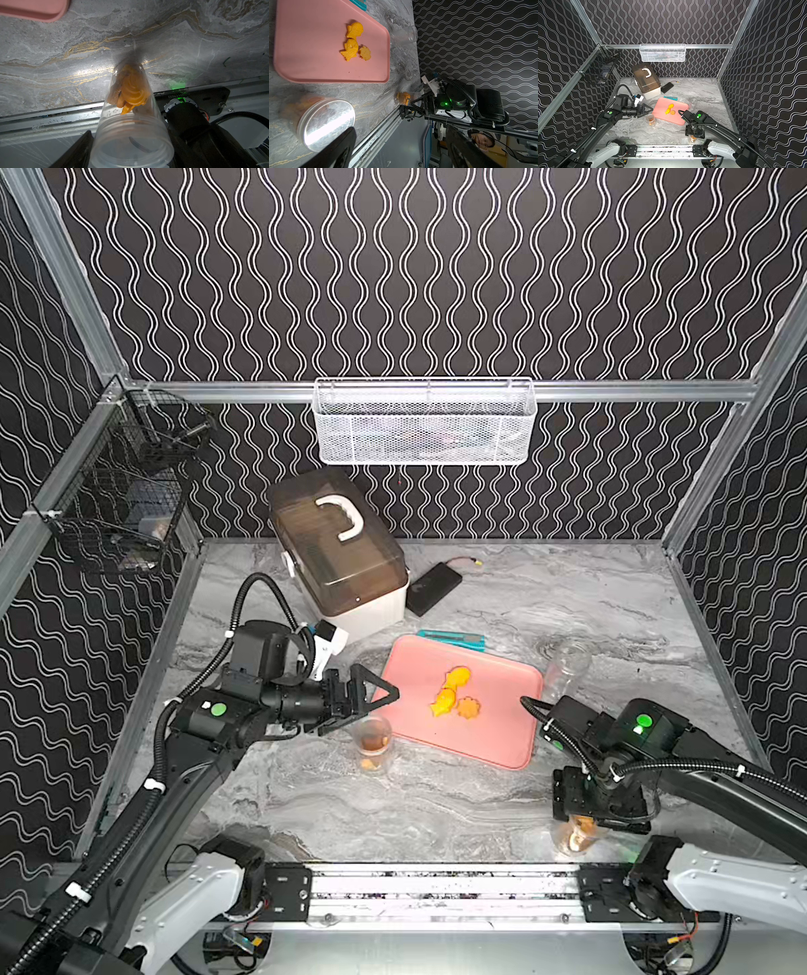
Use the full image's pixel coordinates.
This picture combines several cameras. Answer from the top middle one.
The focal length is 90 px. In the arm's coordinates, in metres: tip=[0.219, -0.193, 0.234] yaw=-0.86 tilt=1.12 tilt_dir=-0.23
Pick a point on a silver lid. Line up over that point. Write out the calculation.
Silver lid: at (327, 123)
Going straight down, the gripper lands at: (401, 132)
Gap right in the picture ~ -0.025 m
Gap up in the picture ~ -0.002 m
Picture right, in the arm's axes = (cos(yaw), sin(yaw)) = (cos(-0.86), sin(-0.86)) = (0.652, -0.758)
Picture up, in the arm's axes = (-sin(yaw), cos(yaw)) = (0.758, 0.652)
Move = gap right * picture right + gap up * picture up = -0.025 * (0.652, -0.758) + (-0.002) * (0.758, 0.652) = (-0.018, 0.018) m
Goal = tip + move = (0.219, -0.193) + (-0.018, 0.018) = (0.201, -0.175) m
Distance to move = sqrt((-0.018)**2 + 0.018**2) = 0.025 m
Already lined up (within 0.02 m)? 0.025 >= 0.02, so no
